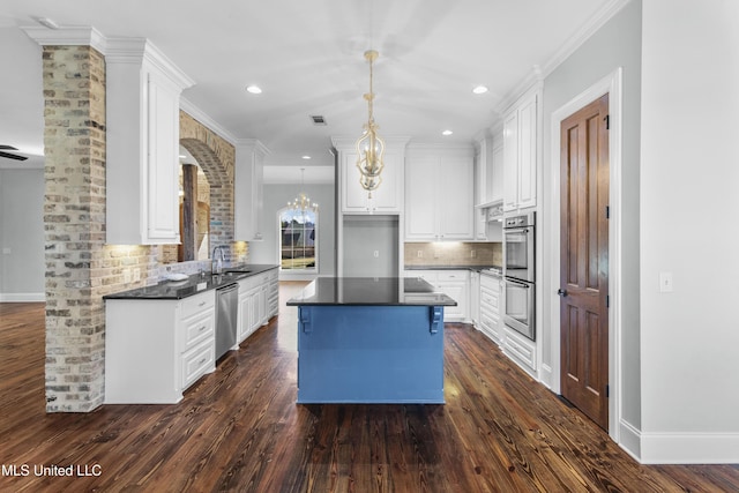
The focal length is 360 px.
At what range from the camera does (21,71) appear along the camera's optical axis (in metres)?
3.47

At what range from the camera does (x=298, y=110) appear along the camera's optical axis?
4.41 m

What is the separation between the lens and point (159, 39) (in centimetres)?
293

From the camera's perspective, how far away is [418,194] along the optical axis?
5.90 m

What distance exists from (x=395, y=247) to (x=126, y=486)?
4757 mm

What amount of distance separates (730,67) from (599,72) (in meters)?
0.70

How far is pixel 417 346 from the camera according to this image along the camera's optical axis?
9.91 feet

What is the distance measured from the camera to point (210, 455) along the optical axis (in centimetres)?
230

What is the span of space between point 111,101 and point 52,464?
2.68m

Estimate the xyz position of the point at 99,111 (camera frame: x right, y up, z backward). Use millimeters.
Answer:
(-2197, 1101, -2926)

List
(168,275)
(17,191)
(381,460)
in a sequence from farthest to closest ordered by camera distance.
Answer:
1. (17,191)
2. (168,275)
3. (381,460)

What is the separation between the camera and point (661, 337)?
2217 millimetres

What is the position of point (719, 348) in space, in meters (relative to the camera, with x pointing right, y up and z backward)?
(2.17, -0.63, -2.22)

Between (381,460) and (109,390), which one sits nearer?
(381,460)

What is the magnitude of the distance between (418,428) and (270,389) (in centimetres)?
145

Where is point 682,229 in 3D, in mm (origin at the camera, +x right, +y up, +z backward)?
(1934, 107, -2215)

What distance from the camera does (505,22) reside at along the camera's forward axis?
267 centimetres

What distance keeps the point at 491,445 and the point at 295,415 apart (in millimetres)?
1463

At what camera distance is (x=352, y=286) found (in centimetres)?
340

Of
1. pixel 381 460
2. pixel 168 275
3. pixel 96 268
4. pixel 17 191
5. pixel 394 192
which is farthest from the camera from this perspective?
pixel 17 191

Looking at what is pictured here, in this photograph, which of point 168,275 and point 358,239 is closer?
point 168,275

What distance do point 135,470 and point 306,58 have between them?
3.29m

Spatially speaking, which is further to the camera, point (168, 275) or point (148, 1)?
point (168, 275)
